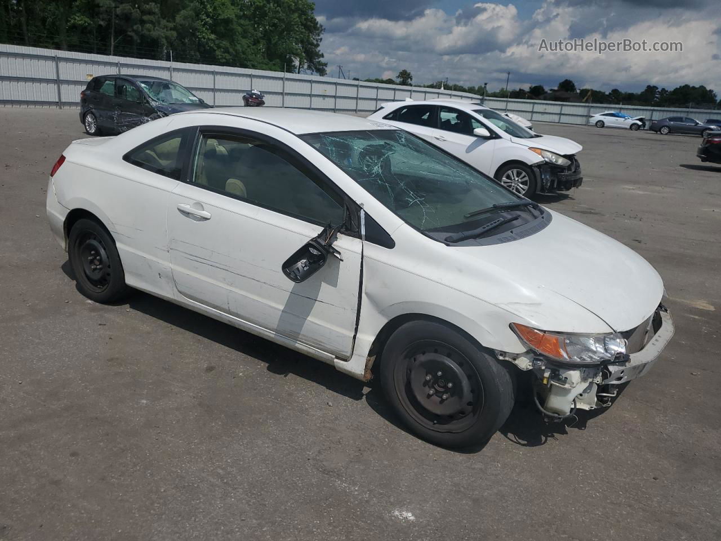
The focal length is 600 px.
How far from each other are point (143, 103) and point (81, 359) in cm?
1147

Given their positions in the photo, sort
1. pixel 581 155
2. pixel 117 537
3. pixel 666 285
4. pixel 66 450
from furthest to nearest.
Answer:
1. pixel 581 155
2. pixel 666 285
3. pixel 66 450
4. pixel 117 537

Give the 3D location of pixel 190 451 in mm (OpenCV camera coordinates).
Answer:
(-877, 932, 3088)

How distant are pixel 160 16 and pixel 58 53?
84.1ft

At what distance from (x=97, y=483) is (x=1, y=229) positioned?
16.3 feet

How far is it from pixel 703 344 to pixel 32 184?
8952mm

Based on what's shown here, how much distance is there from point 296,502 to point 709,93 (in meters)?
75.7

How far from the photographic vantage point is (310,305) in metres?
3.52

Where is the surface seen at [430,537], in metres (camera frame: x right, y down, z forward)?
(0.30, 1.16, 2.61)

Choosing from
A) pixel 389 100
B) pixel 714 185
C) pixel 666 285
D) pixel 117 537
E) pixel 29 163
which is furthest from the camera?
pixel 389 100

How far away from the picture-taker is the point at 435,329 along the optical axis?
3107 millimetres

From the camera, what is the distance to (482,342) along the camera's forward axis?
117 inches

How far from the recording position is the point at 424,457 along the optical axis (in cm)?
318

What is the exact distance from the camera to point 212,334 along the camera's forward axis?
447 centimetres

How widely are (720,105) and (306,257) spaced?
6536 cm

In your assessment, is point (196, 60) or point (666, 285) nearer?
point (666, 285)

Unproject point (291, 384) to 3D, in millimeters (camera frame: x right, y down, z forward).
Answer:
(-441, 729, 3836)

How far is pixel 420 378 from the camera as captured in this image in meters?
3.25

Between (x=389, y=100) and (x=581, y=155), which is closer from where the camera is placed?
(x=581, y=155)

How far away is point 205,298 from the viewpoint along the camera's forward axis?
4.00 m

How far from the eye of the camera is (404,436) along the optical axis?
3.36 metres

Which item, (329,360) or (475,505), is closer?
(475,505)

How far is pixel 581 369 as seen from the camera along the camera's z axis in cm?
294
